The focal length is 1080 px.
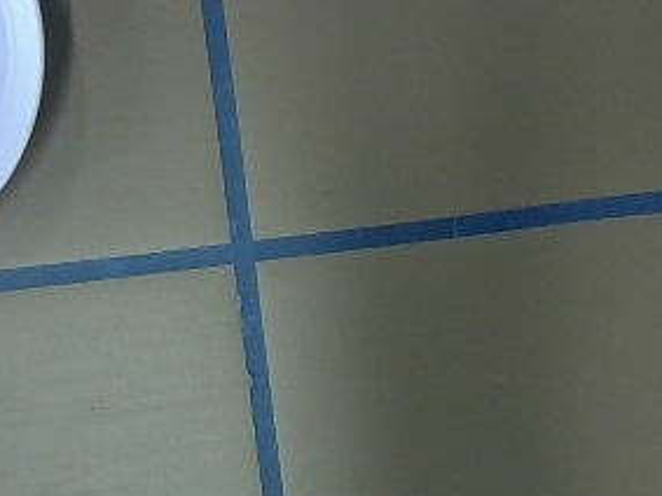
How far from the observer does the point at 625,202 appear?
0.496 meters

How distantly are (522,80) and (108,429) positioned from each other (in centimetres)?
25.0

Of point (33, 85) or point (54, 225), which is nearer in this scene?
point (33, 85)

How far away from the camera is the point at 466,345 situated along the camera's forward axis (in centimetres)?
50.4

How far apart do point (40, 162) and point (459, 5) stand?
20.1cm

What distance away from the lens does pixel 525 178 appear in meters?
0.494

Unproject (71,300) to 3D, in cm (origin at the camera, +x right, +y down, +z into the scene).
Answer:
(-12.0, 2.4, 49.9)

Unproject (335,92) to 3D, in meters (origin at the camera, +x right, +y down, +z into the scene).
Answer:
(0.002, -0.070, 0.488)

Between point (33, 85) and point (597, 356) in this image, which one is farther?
point (597, 356)

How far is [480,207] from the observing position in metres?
0.496

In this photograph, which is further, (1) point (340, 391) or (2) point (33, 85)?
(1) point (340, 391)

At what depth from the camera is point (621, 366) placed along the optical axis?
1.661 feet

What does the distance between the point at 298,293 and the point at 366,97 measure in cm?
9.5

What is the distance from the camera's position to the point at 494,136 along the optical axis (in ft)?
1.613

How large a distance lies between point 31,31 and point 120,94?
1.87 inches

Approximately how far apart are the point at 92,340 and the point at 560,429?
0.734 feet

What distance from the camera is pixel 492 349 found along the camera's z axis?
1.656 feet

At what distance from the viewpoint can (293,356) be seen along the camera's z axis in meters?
0.504

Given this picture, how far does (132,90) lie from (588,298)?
22.9cm

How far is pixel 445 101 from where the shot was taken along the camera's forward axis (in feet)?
1.606

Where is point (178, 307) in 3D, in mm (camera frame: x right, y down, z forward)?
(-70, 28, 500)
